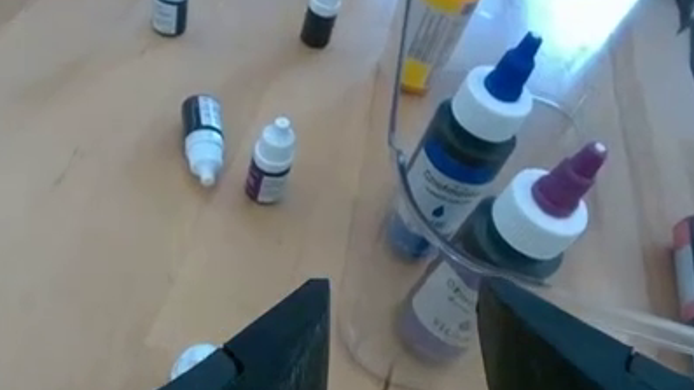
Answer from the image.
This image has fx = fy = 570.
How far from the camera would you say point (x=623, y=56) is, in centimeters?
47.2cm.

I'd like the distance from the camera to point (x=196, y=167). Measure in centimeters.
26.2cm.

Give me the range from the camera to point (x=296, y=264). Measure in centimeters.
25.7cm.

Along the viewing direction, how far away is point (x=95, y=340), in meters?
0.211m.

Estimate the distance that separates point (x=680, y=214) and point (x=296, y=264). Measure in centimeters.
26.0cm.

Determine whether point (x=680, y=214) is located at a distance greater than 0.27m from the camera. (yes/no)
Yes.

